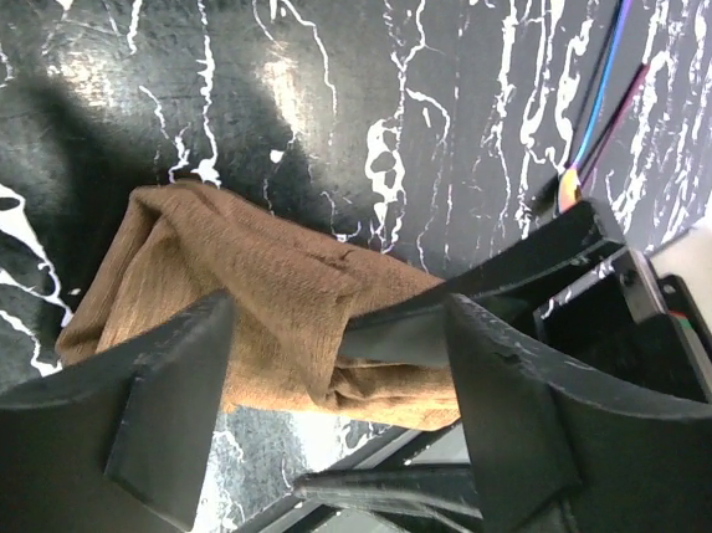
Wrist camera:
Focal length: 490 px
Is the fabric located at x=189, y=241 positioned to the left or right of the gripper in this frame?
left
